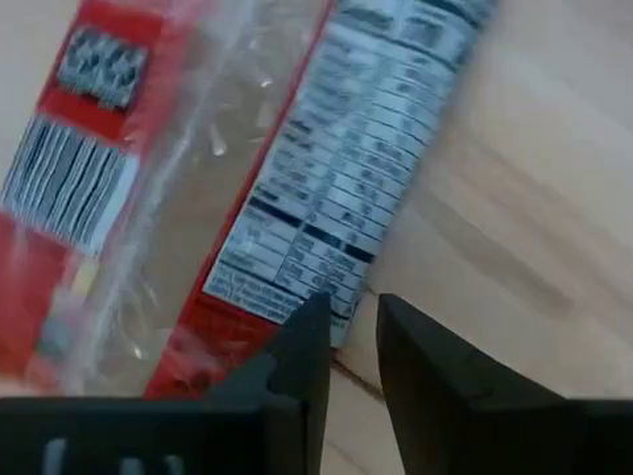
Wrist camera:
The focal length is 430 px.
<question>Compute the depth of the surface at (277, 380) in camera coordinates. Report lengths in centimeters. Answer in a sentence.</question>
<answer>Along the camera's viewing axis, the surface at (277, 380) is 6.4 centimeters out.</answer>
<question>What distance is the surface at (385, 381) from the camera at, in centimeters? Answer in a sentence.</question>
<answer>The camera sees the surface at (385, 381) at a depth of 9.2 centimeters.</answer>
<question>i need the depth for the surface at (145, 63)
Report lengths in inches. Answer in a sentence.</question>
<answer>The depth of the surface at (145, 63) is 3.9 inches.</answer>
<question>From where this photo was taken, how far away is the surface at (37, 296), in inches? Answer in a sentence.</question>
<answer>The distance from the camera to the surface at (37, 296) is 4.0 inches.</answer>
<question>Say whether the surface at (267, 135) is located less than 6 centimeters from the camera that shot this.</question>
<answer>No.</answer>
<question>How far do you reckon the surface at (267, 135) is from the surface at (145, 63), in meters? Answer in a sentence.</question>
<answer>A straight line from the surface at (267, 135) to the surface at (145, 63) would be 0.033 meters long.</answer>
